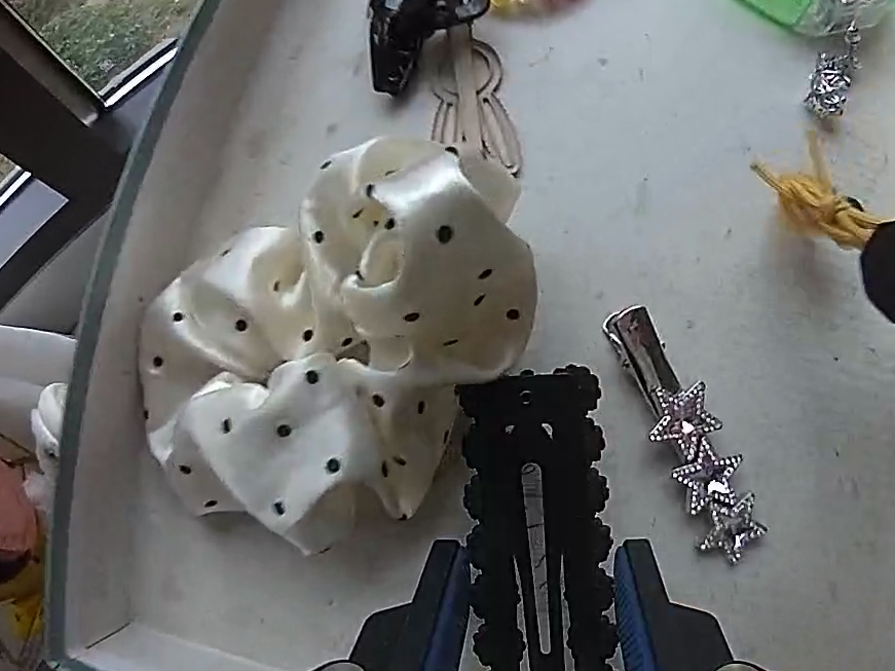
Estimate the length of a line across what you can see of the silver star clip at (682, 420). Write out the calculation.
True span ≈ 1.6 cm
Edge pixels: (677, 392), (691, 460)
Apparent span = sqrt((691 - 677)^2 + (460 - 392)^2) = 69 px
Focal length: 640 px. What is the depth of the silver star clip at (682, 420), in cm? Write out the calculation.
Depth = focal length * true span / apparent span = 640 * 1.6 / 69 = 14.8 cm
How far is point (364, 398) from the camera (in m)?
0.106
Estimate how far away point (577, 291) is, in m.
0.146
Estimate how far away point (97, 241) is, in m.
0.589
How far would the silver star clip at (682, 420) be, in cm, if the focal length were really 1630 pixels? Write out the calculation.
Depth = focal length * true span / apparent span = 1630 * 1.6 / 69 = 37.8 cm
